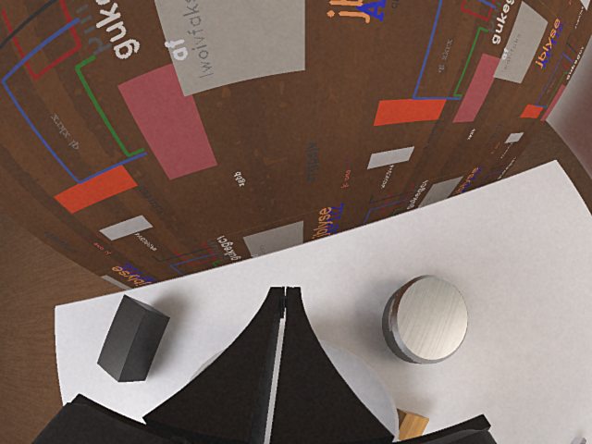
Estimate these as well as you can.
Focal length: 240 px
Question: What's the distance between the block @ (x=132, y=340) and point (x=234, y=104)? (Unit: cm) Just the number.
Answer: 23

Question: Could you work out the distance between the can @ (x=425, y=320) and point (x=222, y=215)? (Unit: cm) Just the number.
Answer: 28

Question: Straight-line distance, point (x=475, y=334) to point (x=182, y=42)? (Unit: cm) Just the number.
Answer: 39

Question: how far away is point (x=144, y=274) from point (x=404, y=40)
(Unit: cm) Just the number.
Answer: 54

Question: How far into the scene is the block @ (x=132, y=340), counting from the camera? (Unit: cm) Just the number.
Answer: 16

Question: which is nearer, point (x=475, y=334) or point (x=182, y=42)
Answer: point (x=182, y=42)

